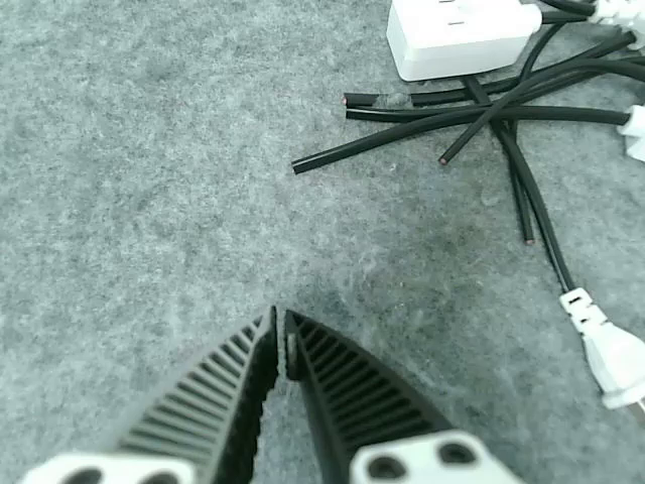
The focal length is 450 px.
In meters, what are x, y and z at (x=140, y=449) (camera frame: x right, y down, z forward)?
(-0.031, 0.035, 0.079)

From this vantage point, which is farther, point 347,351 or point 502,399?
point 502,399

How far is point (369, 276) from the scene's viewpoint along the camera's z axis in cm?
16.4

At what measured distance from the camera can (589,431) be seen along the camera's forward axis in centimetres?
15.2

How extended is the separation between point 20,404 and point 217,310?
2.66 inches

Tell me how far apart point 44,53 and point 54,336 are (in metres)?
0.11

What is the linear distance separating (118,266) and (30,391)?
47mm

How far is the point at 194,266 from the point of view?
162mm

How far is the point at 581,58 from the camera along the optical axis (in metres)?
0.18

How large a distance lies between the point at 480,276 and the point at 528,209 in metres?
0.03

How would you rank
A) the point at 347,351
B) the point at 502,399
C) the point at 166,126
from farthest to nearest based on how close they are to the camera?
1. the point at 166,126
2. the point at 502,399
3. the point at 347,351

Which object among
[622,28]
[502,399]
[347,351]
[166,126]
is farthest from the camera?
[622,28]

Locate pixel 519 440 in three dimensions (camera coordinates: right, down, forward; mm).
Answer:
(65, 65, 150)

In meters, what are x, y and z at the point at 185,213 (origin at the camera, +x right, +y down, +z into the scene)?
(-0.050, -0.011, 0.167)

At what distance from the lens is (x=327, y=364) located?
0.10 m

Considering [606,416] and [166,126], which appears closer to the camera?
[606,416]

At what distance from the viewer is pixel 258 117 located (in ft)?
0.59

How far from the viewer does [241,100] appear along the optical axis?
7.18 inches

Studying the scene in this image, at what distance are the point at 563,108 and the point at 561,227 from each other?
1.93 inches

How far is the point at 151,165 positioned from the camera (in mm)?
172

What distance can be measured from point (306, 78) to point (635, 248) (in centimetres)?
14.4

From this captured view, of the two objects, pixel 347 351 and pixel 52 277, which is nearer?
pixel 347 351

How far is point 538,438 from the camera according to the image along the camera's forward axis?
0.494 feet
